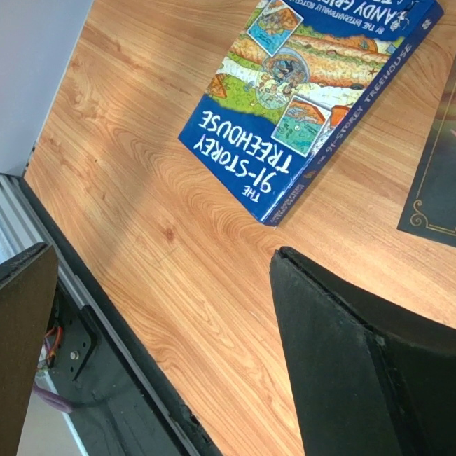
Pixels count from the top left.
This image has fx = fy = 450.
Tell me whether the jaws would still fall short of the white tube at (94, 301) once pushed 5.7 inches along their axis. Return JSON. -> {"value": null}
